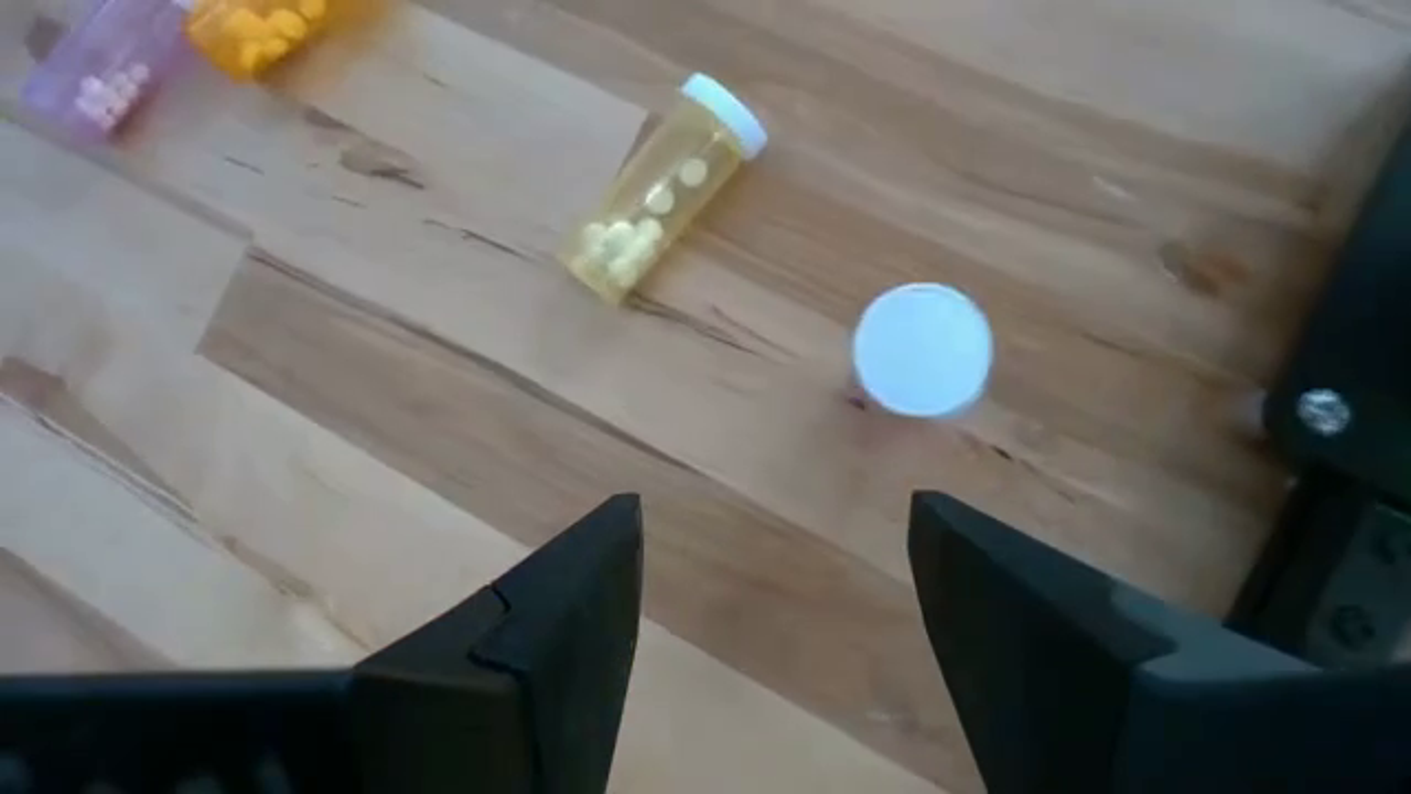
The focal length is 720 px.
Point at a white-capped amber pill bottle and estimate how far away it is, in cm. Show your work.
Position in the image: (708, 135)
Edge pixels: (577, 274), (737, 101)
Span in pixels = √((737 − 577)² + (274 − 101)²) = 236 px
Actual span ≈ 6.3 cm
Distance from the camera = focal length × actual span ÷ span in pixels = 720 × 6.3 ÷ 236 = 19.2 cm
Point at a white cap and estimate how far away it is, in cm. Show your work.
Position in the image: (922, 342)
Edge pixels: (854, 351), (991, 351)
Span in pixels = 991 − 854 = 137 px
Actual span ≈ 2.6 cm
Distance from the camera = focal length × actual span ÷ span in pixels = 720 × 2.6 ÷ 137 = 13.7 cm
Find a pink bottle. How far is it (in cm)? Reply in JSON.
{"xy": [115, 56], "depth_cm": 24.5}
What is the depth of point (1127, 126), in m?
0.194
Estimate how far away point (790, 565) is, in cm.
20.0
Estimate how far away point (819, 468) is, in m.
0.201
